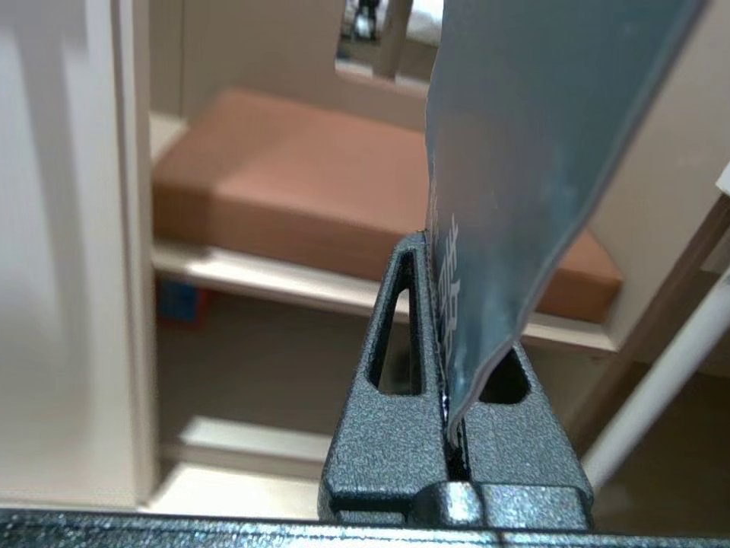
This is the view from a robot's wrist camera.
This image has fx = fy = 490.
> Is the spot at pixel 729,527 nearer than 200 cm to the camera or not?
yes
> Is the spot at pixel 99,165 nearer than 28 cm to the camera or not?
no
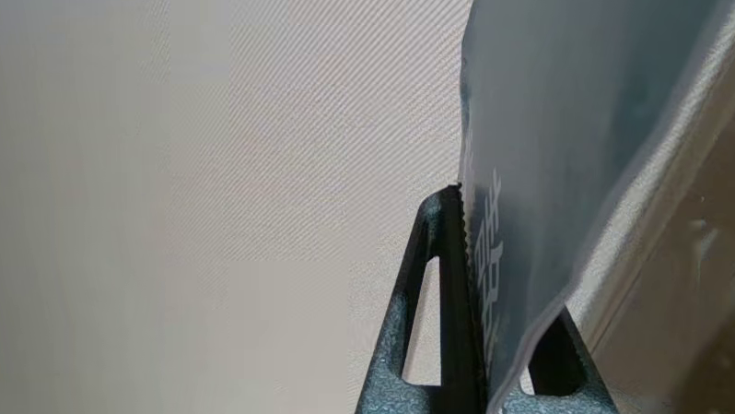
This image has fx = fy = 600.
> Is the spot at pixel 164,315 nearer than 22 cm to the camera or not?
no
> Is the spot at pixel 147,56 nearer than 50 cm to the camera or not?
yes
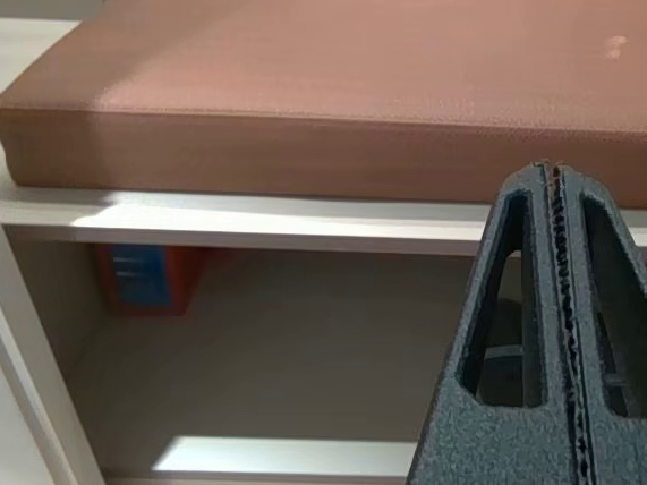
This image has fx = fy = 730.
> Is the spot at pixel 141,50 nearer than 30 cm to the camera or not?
no
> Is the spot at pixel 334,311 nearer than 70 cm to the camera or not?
no
